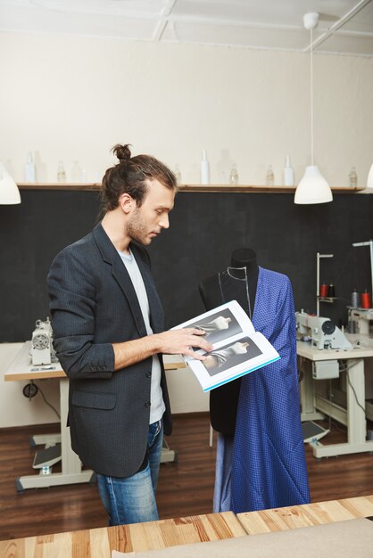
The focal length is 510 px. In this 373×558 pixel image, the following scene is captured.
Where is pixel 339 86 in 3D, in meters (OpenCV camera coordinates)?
(1.46, -1.83, 4.83)

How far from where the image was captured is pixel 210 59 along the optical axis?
4.58 metres

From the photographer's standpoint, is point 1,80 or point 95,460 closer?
point 95,460

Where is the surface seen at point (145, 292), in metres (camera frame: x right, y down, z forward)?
(-0.14, 0.05, 1.69)

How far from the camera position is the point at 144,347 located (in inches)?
57.8

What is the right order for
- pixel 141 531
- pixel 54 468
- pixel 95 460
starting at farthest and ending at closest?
1. pixel 54 468
2. pixel 95 460
3. pixel 141 531

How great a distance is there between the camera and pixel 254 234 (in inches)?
186

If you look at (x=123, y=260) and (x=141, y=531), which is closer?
(x=141, y=531)

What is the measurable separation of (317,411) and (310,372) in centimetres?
36

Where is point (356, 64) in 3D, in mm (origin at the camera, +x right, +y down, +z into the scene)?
(1630, -2058, 4859)

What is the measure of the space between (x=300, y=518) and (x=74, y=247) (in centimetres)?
93

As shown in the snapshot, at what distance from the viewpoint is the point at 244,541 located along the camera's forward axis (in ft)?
3.31

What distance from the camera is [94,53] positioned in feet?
14.3

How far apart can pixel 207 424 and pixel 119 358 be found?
3.20m

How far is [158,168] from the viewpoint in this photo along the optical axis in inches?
61.5

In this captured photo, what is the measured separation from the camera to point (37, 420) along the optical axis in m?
4.40

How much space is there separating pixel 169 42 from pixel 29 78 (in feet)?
4.13

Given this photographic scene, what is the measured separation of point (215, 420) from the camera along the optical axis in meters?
2.05

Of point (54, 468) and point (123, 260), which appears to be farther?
point (54, 468)

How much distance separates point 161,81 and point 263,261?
187cm

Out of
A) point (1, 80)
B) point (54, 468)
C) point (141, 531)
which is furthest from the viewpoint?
point (1, 80)

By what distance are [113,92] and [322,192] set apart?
2.00 metres

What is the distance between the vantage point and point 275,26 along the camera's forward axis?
165 inches
